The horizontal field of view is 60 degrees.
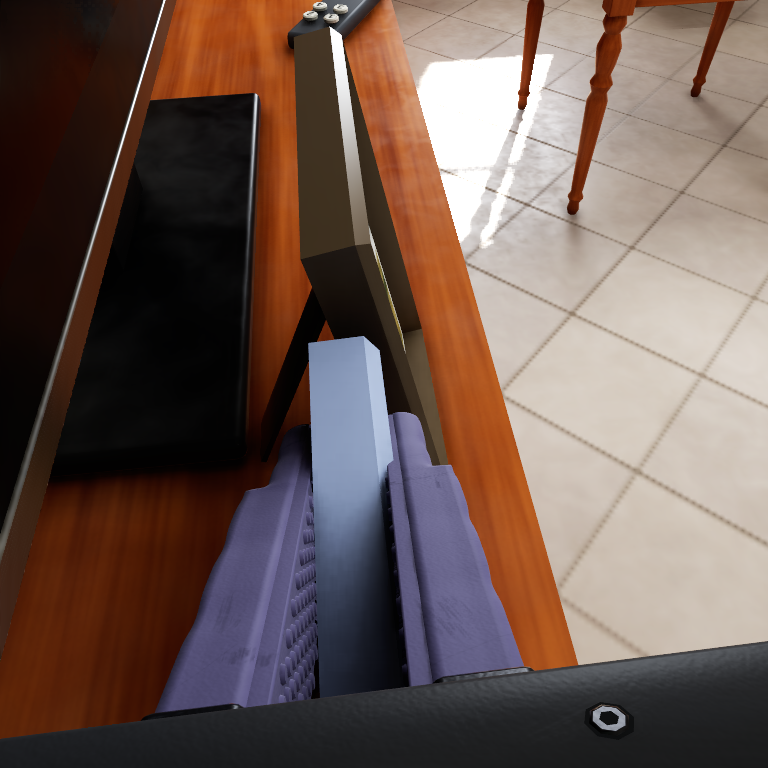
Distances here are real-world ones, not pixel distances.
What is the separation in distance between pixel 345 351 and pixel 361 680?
8.9cm

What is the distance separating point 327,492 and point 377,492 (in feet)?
0.039

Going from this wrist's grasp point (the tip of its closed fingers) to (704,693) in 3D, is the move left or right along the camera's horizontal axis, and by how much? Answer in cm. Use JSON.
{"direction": "right", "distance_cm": 4.1}

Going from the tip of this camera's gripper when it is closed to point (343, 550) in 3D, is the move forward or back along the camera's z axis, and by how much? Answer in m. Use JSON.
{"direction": "back", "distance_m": 0.058}

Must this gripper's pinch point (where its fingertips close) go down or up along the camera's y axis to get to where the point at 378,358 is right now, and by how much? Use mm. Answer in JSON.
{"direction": "up", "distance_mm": 29}

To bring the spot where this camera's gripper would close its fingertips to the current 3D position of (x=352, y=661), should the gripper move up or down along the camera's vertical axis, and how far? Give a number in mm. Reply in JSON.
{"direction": "down", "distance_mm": 33}

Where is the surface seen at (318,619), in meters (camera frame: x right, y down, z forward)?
(-0.014, 0.049, 0.140)

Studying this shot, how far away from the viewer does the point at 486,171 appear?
2.079 meters

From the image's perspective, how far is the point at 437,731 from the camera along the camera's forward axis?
68mm

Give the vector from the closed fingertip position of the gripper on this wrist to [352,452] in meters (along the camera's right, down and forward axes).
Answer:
(0.001, -0.005, -0.041)

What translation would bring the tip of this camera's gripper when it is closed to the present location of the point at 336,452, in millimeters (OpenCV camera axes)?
(-3, -5, -40)

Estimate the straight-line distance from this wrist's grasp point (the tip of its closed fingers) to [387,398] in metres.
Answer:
0.037

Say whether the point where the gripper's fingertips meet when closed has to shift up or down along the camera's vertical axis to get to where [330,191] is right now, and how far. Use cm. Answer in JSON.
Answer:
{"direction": "up", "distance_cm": 8.1}

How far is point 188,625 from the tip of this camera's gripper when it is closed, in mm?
159

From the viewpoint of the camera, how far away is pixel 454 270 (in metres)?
0.469

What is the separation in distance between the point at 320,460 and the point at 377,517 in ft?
0.072

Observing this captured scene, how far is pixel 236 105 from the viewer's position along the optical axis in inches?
23.43

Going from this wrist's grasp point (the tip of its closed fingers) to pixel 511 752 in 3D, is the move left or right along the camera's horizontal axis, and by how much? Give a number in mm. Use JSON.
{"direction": "right", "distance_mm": 21}

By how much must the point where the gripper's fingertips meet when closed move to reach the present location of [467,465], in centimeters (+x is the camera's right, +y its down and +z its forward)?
(5.4, 2.2, 15.6)

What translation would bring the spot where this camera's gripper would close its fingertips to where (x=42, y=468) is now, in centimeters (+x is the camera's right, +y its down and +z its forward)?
(-10.8, 0.7, 2.2)
